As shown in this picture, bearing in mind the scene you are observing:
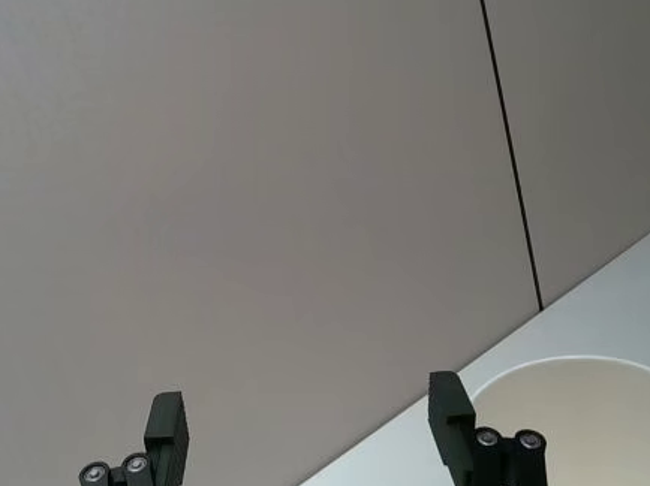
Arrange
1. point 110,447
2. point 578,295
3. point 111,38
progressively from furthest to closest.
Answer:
point 578,295, point 110,447, point 111,38

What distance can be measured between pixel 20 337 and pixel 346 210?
0.205 m

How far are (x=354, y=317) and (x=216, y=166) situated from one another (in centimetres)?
14.4

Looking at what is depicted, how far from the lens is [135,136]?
0.301 m

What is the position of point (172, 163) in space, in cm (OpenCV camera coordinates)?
(-8.3, -4.3, 31.5)

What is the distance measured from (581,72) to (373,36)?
21.8cm

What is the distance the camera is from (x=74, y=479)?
31.4 cm

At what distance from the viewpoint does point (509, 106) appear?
453 millimetres

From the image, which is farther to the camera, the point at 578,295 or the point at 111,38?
the point at 578,295

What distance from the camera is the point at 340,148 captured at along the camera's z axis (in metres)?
0.374

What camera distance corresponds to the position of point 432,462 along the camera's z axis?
0.392 m

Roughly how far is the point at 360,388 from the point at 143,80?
251 millimetres

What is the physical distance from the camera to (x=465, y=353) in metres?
0.469

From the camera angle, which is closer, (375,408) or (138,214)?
(138,214)

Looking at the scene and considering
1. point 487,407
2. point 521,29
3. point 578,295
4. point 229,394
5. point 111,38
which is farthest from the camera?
point 578,295

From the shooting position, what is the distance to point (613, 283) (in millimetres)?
514

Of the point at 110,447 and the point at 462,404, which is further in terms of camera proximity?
the point at 110,447

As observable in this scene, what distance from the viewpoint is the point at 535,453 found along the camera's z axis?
15.2 cm

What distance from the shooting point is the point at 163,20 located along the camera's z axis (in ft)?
0.978

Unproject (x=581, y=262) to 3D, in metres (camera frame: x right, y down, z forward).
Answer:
(0.224, 0.016, 0.534)

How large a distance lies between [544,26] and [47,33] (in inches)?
14.37

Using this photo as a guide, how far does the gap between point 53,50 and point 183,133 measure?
7.8 cm

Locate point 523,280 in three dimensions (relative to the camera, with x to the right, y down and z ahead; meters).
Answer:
(0.161, 0.030, 0.495)
